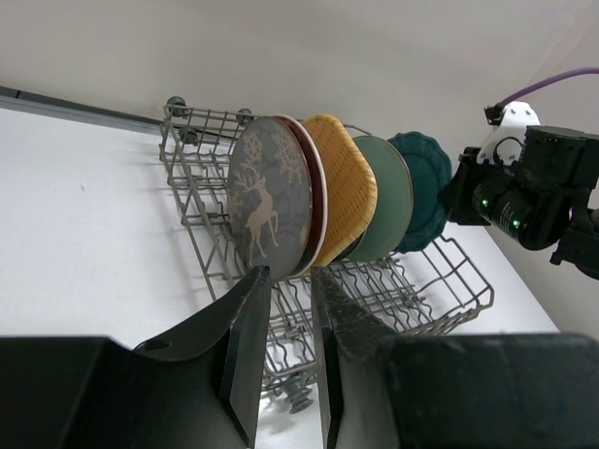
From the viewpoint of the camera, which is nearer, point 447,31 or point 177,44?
point 177,44

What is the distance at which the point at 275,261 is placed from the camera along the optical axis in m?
0.471

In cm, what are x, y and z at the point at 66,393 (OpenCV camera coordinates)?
(-1.9, 1.4, 3.1)

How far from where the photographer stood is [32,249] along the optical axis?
43.0cm

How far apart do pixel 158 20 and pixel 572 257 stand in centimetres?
62.7

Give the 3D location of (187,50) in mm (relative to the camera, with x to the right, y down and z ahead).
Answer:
(-182, -284, 622)

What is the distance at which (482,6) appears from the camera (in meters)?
0.706

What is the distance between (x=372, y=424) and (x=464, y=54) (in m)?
0.880

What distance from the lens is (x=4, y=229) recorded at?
43.4cm

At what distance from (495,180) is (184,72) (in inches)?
20.23

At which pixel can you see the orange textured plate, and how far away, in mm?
(349, 181), 481 mm

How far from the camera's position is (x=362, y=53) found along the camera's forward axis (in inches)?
27.94

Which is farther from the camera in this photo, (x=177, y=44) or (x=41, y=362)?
(x=177, y=44)

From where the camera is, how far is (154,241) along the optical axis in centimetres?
50.7

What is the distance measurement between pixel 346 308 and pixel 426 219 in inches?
19.09

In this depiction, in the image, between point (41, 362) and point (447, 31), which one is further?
point (447, 31)

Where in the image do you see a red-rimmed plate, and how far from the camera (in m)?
[318, 208], 0.423 m

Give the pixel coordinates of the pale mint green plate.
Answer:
[383, 200]

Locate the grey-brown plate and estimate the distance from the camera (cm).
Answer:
[267,200], 47.5 cm

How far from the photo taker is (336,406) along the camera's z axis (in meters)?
0.054

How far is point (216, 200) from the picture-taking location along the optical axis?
0.608m
